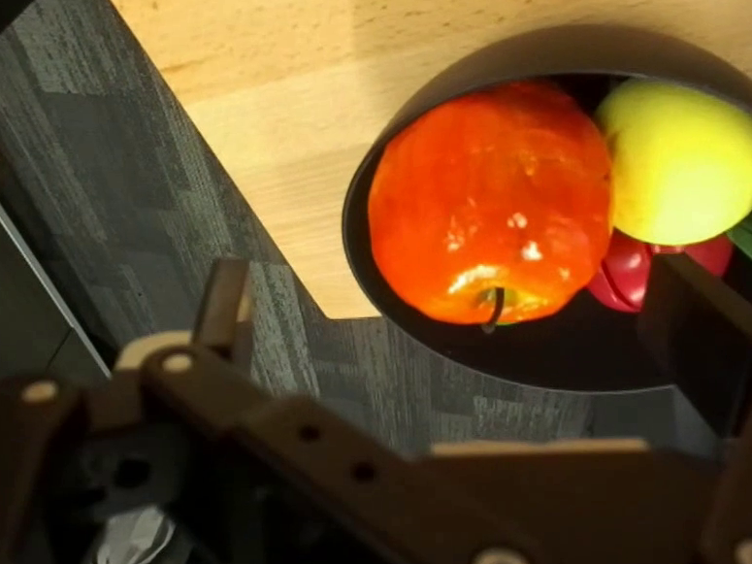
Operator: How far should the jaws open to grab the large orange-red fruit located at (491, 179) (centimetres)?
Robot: 7.3 cm.
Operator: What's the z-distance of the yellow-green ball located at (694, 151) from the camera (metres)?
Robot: 0.217 m.
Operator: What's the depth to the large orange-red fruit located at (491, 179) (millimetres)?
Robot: 200 mm.
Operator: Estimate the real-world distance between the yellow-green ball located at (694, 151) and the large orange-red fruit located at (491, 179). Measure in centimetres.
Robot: 6.8 cm.
